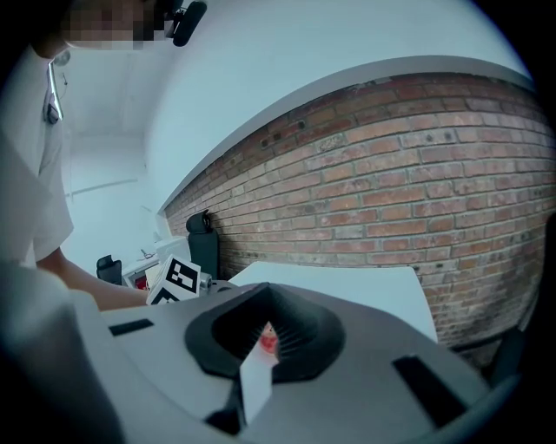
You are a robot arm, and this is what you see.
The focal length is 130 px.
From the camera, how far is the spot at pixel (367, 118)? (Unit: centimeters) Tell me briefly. 32.1 cm or so.
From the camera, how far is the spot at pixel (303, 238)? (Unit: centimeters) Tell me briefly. 57.9 cm or so.
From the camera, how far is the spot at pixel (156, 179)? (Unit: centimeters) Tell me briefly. 126.5 cm or so.
